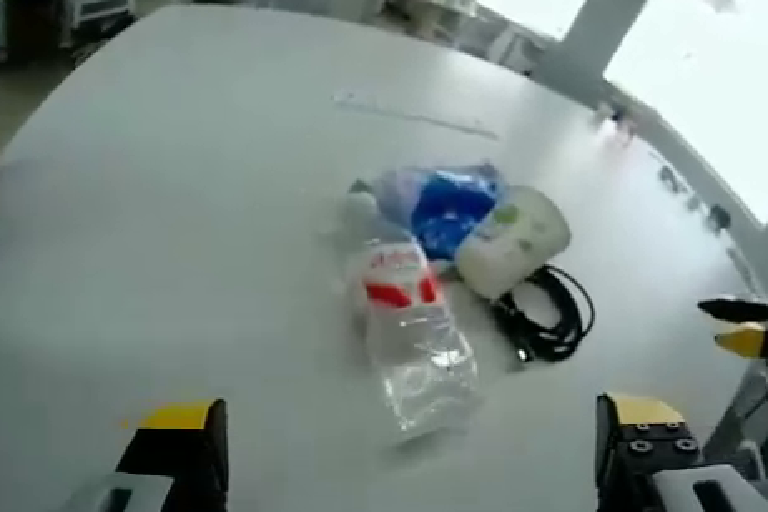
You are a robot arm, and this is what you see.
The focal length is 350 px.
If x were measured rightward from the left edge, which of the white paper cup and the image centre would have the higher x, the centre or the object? The object.
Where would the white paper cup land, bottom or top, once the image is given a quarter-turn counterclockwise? Top.
